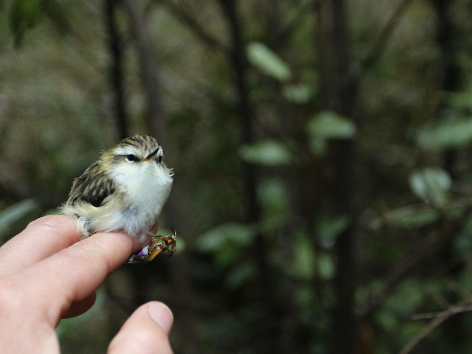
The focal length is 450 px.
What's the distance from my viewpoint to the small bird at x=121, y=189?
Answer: 18.2 centimetres
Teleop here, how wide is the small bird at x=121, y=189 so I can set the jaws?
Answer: 3.8 centimetres
